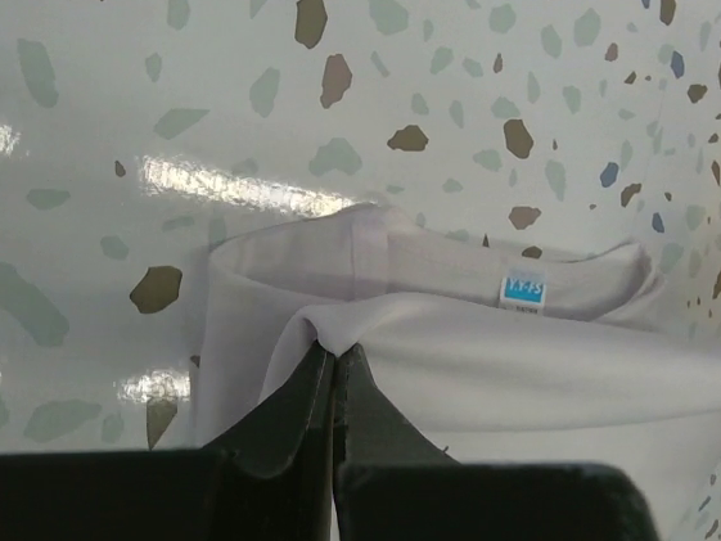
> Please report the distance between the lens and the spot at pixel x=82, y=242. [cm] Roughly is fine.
It's about 16 centimeters away.
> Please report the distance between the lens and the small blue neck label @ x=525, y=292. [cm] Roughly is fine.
It's about 25 centimeters away.
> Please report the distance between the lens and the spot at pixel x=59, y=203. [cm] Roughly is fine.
It's about 16 centimeters away.
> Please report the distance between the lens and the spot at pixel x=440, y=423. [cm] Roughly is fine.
It's about 18 centimeters away.
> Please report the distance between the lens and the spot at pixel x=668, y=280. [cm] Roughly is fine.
It's about 31 centimeters away.
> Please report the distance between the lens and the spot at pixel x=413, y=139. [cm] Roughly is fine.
It's about 21 centimeters away.
